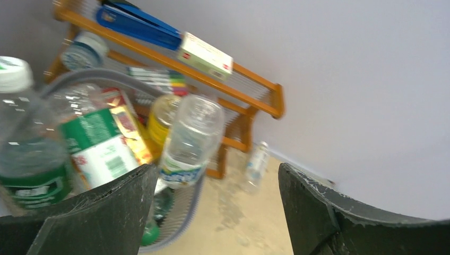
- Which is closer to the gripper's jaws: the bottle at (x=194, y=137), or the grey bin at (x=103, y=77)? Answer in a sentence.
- Checking the bottle at (x=194, y=137) against the grey bin, the one nearer my gripper is the bottle.
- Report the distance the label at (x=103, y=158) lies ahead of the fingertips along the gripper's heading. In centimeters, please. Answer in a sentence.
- Along the gripper's pointing direction, the label at (x=103, y=158) lies ahead of the fingertips by 7.4 cm.
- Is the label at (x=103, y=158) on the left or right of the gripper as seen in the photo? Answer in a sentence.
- To grasp the label at (x=103, y=158), the jaws have to slide left.
